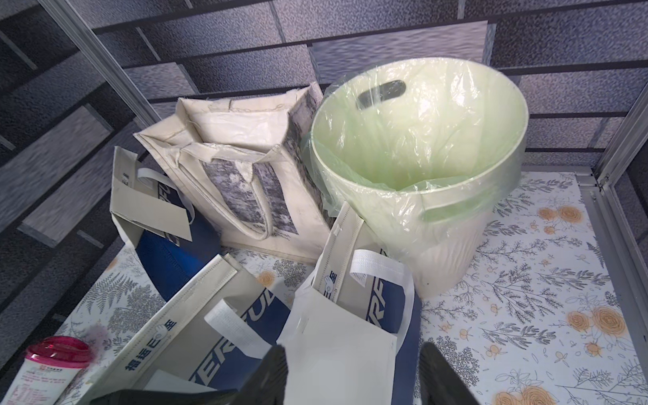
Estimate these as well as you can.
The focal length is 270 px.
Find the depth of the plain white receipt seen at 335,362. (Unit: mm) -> 240 millimeters
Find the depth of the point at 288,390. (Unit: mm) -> 208 millimeters
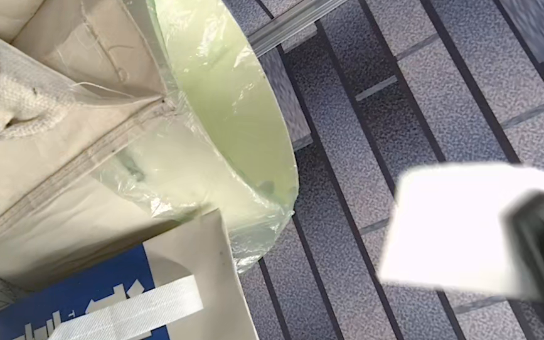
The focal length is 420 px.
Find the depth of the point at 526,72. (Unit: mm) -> 704 millimeters
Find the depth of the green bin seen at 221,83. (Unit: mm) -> 530 millimeters
